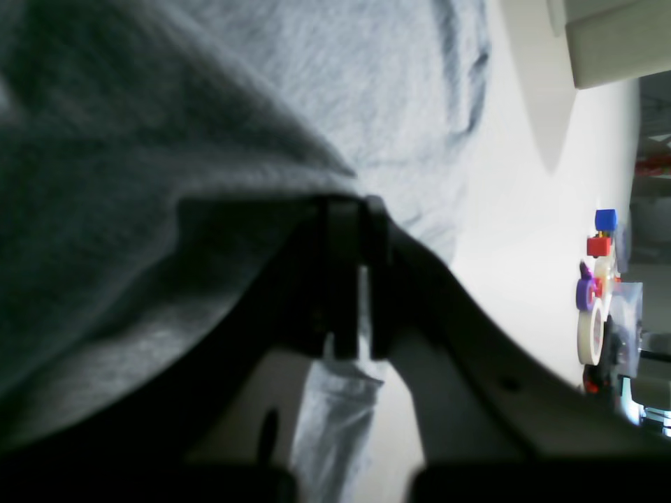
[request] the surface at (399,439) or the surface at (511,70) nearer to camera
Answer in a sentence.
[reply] Of the two, the surface at (399,439) and the surface at (511,70), the one nearest the camera is the surface at (399,439).
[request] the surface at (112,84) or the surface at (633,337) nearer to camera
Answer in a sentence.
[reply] Of the two, the surface at (112,84) and the surface at (633,337), the one nearest the camera is the surface at (112,84).
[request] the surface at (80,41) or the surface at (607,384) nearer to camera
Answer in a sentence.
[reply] Of the two, the surface at (80,41) and the surface at (607,384), the one nearest the camera is the surface at (80,41).
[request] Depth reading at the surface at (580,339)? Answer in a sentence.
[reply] The surface at (580,339) is at a depth of 60.0cm.
